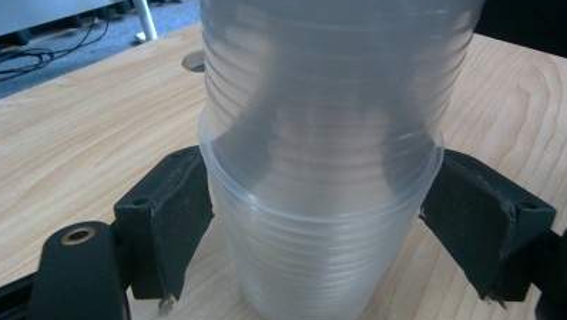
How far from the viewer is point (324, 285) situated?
3.48 inches

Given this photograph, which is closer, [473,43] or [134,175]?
[134,175]

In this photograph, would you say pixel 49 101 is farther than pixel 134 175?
Yes

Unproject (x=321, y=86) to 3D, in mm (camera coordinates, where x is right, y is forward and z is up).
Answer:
(6, 51, 12)

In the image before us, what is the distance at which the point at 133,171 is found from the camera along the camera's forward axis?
0.708 ft

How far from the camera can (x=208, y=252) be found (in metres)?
0.173

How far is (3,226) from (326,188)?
216 millimetres

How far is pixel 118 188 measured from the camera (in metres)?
0.205

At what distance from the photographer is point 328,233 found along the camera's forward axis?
7.2 centimetres

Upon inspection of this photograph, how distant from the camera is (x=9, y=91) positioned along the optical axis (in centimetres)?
135.9

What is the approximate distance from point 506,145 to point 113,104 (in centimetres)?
32.2

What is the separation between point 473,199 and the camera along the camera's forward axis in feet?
0.261

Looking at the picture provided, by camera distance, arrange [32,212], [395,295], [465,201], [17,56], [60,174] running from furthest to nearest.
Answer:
[17,56], [60,174], [32,212], [395,295], [465,201]

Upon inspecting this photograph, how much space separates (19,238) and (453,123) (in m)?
0.309

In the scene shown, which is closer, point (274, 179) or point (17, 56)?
point (274, 179)

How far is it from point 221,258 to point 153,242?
0.108 m

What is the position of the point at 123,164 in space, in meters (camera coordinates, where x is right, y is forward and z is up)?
(-0.114, 0.221, -0.003)

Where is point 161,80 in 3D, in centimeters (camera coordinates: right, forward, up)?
(-11.7, 29.6, 7.7)

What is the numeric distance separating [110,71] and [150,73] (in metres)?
0.042

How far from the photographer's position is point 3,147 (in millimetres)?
234

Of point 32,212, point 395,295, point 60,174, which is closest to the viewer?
point 395,295

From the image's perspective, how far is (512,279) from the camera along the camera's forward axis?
0.239 ft

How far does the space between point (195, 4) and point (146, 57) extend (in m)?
1.995
